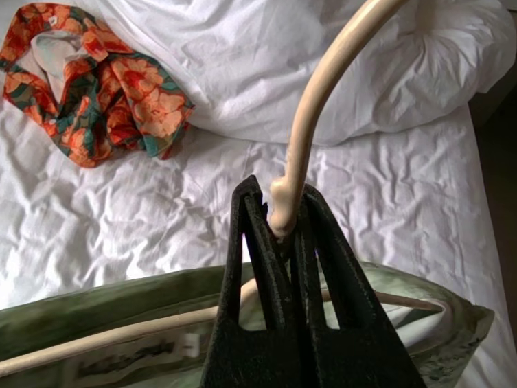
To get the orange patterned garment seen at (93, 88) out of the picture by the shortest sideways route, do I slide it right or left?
left

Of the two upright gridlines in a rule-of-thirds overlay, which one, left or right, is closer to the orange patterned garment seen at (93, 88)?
left

